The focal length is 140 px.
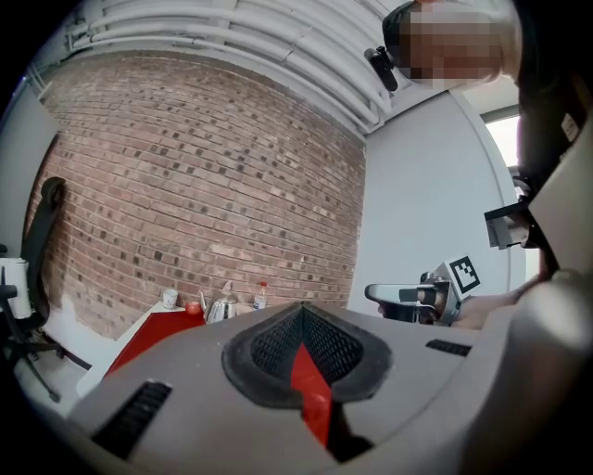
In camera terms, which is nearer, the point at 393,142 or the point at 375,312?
the point at 375,312

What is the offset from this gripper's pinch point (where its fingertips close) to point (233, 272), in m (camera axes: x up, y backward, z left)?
(-0.143, -0.582, 0.353)

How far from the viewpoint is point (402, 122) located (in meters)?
1.016

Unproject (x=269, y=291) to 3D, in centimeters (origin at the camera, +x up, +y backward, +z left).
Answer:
(-33.1, -78.0, 17.0)

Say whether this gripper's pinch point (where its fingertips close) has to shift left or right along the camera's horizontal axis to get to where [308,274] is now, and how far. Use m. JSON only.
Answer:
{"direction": "right", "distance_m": 0.058}

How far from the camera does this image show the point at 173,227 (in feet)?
1.831

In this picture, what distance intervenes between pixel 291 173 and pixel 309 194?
18.2 cm

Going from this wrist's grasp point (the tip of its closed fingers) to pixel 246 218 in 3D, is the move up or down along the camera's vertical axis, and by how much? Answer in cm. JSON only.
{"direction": "up", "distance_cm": 14.6}

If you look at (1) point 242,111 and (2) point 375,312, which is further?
(2) point 375,312

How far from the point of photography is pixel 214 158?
0.657 m

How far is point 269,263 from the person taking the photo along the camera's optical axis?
0.791m

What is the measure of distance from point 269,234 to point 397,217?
37.79 inches

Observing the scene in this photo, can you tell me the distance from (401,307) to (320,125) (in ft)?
4.541

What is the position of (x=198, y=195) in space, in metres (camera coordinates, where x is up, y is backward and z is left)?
(0.206, -0.621, 0.512)

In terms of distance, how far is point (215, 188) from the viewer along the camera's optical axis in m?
0.663

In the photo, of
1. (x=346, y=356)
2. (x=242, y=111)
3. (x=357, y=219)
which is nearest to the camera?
(x=346, y=356)

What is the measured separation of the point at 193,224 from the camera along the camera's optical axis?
0.606m

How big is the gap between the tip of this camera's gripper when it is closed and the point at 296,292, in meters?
0.820

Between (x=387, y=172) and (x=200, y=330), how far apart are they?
59.16 inches

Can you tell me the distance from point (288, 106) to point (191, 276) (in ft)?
4.503

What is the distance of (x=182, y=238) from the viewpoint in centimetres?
57.9

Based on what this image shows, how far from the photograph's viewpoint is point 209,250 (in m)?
0.642

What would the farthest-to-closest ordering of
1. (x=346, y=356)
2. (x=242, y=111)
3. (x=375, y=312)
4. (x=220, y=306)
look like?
(x=375, y=312) → (x=242, y=111) → (x=220, y=306) → (x=346, y=356)

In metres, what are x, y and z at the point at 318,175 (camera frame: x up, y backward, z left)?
(0.444, -0.995, -0.149)

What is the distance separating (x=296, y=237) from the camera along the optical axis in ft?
2.902

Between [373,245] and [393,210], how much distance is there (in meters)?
0.328

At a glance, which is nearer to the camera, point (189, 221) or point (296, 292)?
point (189, 221)
